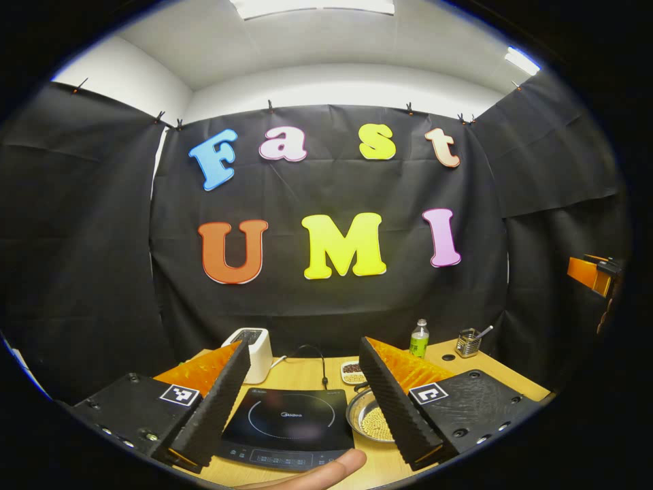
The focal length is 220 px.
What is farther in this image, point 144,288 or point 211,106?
point 211,106

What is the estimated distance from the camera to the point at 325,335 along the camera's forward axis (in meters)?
0.824

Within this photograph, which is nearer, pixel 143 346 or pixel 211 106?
pixel 143 346

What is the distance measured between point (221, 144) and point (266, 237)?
0.594m

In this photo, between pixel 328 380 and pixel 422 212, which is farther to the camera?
pixel 422 212

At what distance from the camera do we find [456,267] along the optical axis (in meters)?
0.865

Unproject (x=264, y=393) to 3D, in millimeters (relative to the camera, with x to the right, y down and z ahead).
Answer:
(-155, 448, 432)

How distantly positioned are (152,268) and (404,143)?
54.19 inches

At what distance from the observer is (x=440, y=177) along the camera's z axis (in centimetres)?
90.6

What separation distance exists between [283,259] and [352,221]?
32.9cm

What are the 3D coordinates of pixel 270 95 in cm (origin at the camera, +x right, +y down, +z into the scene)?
(-31.7, -105.2, 100.9)

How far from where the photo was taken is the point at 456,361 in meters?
0.550

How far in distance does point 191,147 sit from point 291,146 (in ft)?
1.732

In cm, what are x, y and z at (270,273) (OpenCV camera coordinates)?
(-22.1, 13.0, 83.2)

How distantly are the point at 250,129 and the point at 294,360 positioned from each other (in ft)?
3.863

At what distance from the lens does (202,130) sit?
2.819ft

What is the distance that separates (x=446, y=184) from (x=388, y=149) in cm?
33.6

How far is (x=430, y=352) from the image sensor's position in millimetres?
665

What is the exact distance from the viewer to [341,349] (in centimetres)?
82.8

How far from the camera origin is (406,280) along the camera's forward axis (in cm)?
85.5

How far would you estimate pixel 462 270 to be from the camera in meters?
0.863
